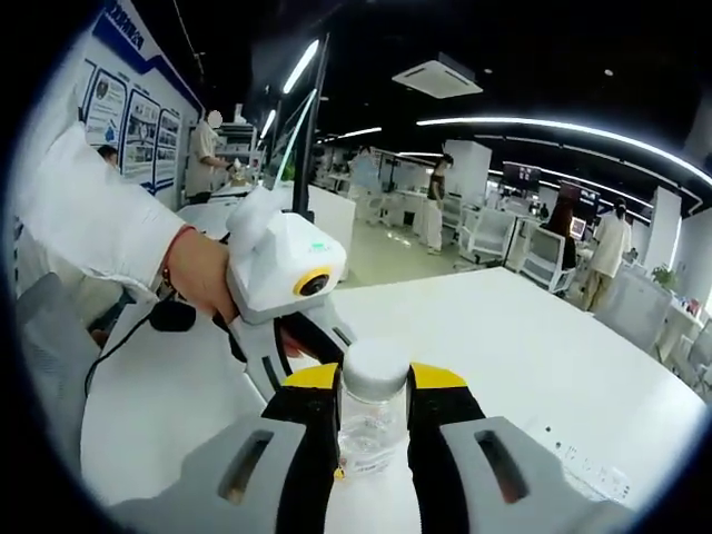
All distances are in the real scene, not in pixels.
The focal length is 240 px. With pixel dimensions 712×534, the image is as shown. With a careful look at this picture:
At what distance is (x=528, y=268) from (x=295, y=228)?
2.572 metres

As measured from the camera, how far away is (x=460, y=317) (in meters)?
0.469

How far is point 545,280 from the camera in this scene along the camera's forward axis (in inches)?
71.62

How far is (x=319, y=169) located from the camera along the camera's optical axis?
498.5 centimetres

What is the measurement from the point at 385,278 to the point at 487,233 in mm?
1316

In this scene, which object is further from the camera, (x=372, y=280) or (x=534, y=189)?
(x=534, y=189)

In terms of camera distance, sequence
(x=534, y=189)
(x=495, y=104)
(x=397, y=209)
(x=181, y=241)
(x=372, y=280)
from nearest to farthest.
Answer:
(x=181, y=241) < (x=372, y=280) < (x=534, y=189) < (x=495, y=104) < (x=397, y=209)

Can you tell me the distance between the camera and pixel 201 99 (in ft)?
9.735

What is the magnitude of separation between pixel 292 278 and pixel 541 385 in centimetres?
41.7

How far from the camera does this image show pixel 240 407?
20.3 cm

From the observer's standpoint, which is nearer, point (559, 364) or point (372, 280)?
point (559, 364)

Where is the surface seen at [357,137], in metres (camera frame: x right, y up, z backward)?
(-0.263, 2.812, -4.901)

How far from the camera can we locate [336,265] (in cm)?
14.3

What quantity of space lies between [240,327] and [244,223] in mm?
69

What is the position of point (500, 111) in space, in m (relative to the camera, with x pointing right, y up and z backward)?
(2.397, 2.705, -3.181)

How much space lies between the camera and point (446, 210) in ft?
12.110

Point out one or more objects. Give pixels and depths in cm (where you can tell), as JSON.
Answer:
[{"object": "power strip", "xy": [590, 473]}, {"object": "cap", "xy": [376, 364], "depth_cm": 9.8}, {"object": "bottle", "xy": [367, 428]}]

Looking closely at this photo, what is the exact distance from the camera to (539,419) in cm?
20.8
